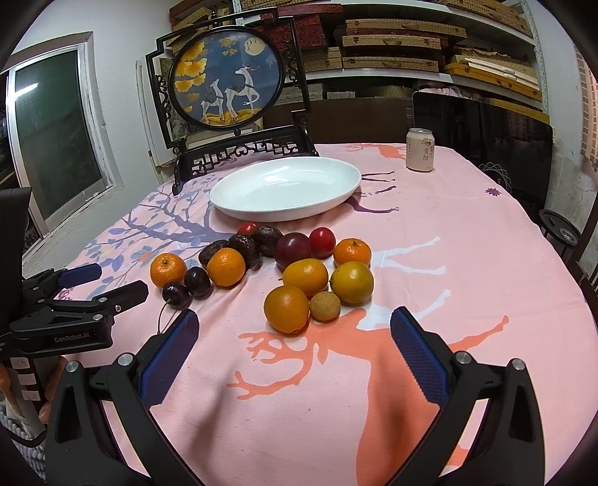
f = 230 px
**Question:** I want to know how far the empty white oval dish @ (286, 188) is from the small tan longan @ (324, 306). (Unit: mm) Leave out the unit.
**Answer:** 282

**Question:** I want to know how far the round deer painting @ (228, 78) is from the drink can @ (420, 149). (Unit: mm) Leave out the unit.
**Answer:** 492

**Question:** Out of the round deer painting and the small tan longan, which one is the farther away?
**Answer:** round deer painting

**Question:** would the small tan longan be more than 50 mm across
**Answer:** No

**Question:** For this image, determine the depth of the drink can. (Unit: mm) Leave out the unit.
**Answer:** 401

